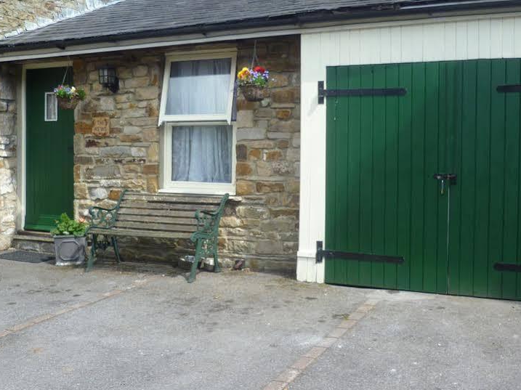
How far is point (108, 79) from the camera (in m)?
7.934
